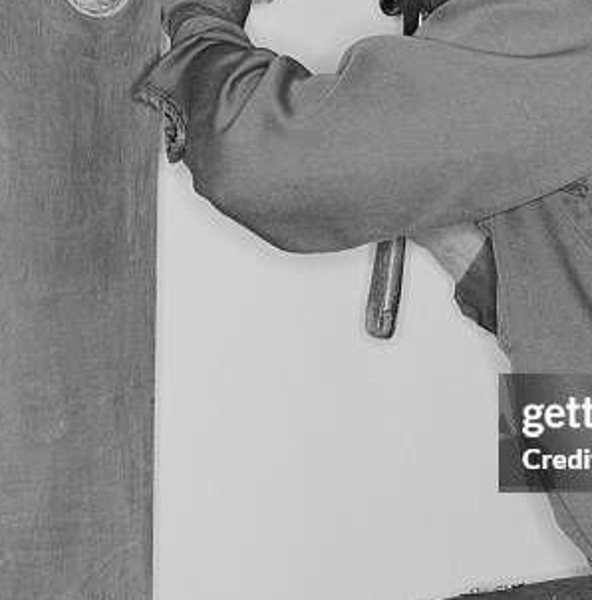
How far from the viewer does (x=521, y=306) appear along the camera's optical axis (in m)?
1.16

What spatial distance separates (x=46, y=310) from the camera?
121cm

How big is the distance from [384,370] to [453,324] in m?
0.10

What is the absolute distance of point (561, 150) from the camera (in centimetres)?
102

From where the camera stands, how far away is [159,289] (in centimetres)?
175

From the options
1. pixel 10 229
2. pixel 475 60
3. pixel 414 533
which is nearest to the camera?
pixel 475 60

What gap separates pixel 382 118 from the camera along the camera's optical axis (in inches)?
39.7

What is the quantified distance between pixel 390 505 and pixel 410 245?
290 mm

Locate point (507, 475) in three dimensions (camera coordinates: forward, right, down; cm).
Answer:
(176, 23, 19)

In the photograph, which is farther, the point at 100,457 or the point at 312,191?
the point at 100,457

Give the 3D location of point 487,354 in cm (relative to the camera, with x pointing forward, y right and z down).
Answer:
(181, 22, 6)

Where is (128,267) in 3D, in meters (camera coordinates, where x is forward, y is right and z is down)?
(1.22, -0.13, -0.02)

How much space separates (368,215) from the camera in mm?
1044

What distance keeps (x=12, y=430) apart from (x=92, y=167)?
0.66ft

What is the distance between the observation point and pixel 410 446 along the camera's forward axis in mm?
1795

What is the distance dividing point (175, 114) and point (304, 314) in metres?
0.69

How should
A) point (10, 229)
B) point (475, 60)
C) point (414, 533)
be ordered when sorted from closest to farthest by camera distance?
1. point (475, 60)
2. point (10, 229)
3. point (414, 533)

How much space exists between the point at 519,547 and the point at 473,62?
3.08 feet

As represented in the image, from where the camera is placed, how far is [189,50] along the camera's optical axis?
1.14m

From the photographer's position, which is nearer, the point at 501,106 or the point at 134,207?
the point at 501,106

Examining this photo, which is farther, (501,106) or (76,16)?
(76,16)

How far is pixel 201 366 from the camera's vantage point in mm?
1747

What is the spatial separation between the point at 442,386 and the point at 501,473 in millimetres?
118
